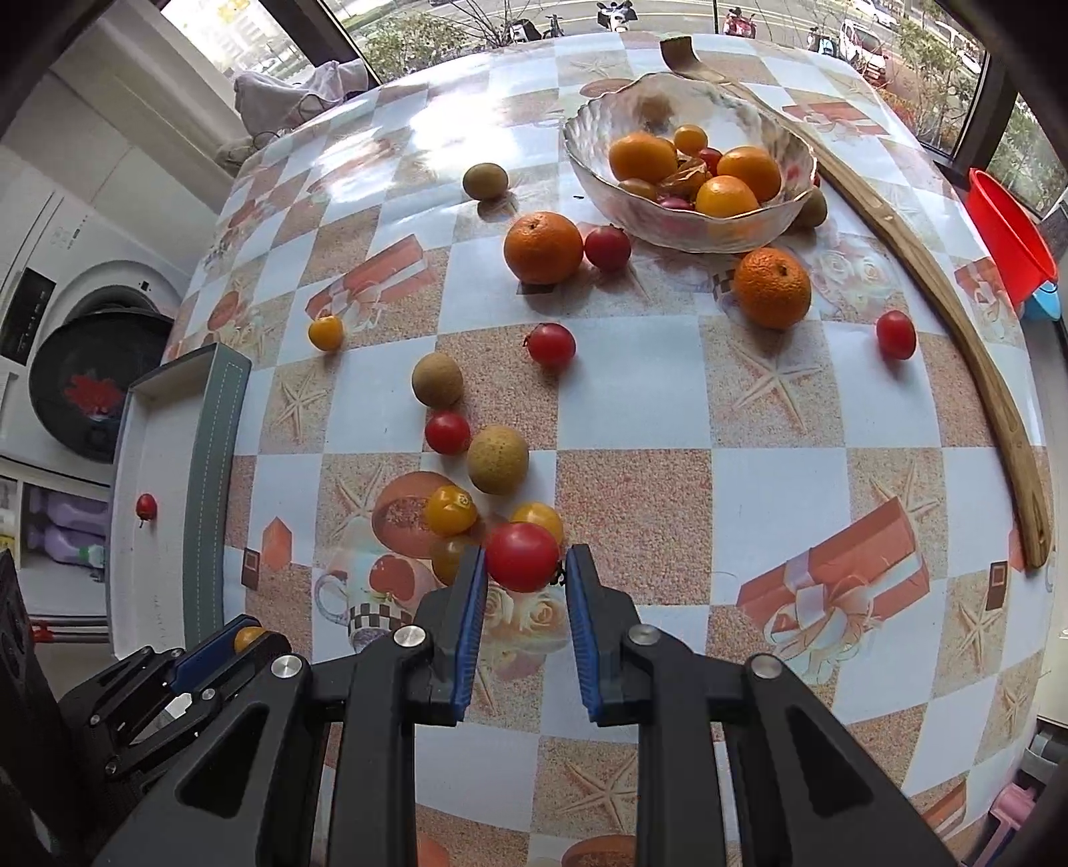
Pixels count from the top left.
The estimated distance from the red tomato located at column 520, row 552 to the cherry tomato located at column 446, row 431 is 7.9 cm.
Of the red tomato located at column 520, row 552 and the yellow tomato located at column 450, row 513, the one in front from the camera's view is the red tomato.
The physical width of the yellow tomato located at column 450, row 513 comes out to 2.2 cm.
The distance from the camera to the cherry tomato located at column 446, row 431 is 17.4 cm.
